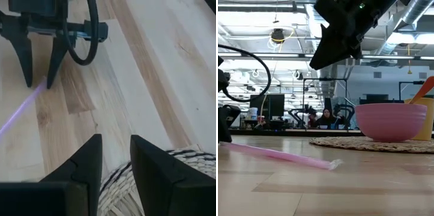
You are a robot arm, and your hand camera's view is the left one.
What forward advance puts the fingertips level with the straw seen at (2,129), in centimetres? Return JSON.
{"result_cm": 14.3}

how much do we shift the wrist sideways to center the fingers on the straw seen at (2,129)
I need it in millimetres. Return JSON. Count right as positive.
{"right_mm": -142}

